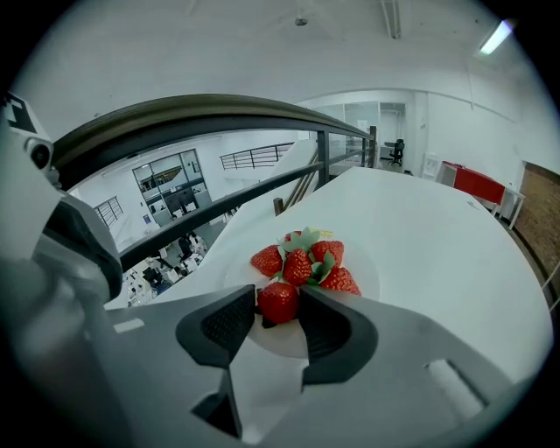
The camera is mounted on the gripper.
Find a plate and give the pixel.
(360,258)
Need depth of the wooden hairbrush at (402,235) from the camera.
This image doesn't seem to have a wooden hairbrush in it.
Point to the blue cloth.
This photo doesn't show any blue cloth.
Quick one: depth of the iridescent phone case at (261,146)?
There isn't an iridescent phone case in this view.
